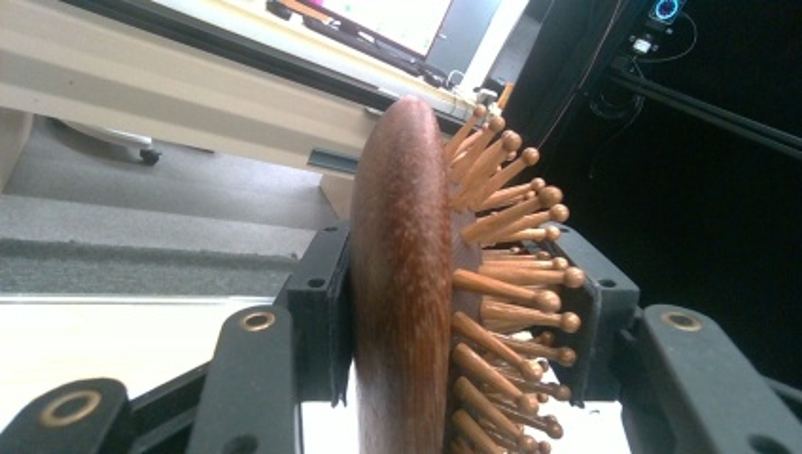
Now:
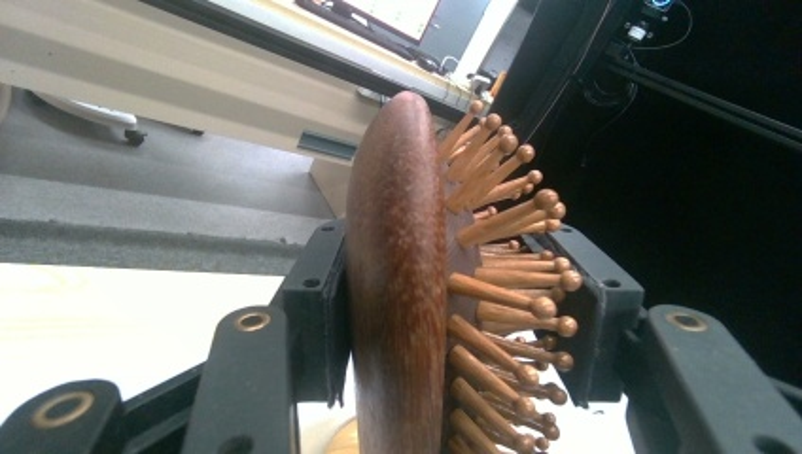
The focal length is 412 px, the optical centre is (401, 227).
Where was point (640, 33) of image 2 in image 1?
[645, 46]
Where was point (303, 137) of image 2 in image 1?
[313, 154]
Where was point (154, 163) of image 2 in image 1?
[168, 182]
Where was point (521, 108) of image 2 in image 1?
[527, 122]
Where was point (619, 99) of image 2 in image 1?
[626, 111]
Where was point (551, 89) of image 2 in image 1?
[557, 103]
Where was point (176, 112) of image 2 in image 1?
[190, 134]
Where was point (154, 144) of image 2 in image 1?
[168, 163]
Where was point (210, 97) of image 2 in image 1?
[223, 118]
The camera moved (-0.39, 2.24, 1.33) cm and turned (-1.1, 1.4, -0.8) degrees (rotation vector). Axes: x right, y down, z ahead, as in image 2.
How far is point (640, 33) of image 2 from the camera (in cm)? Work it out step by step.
In image 1: (645, 46)
Lens distortion: small
Without the rotation = (645, 46) rotated by (1.1, -1.4, 0.8) degrees = (636, 42)
Shift in y = 42 - 33 = 9 px, too small to triangulate
Estimated depth ≈ 121.0 cm
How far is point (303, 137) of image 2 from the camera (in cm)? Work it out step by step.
In image 1: (313, 154)
Lens distortion: small
Without the rotation = (313, 154) rotated by (1.1, -1.4, 0.8) degrees = (303, 144)
Shift in y = 144 - 137 = 7 px, too small to triangulate
Estimated depth ≈ 137.8 cm
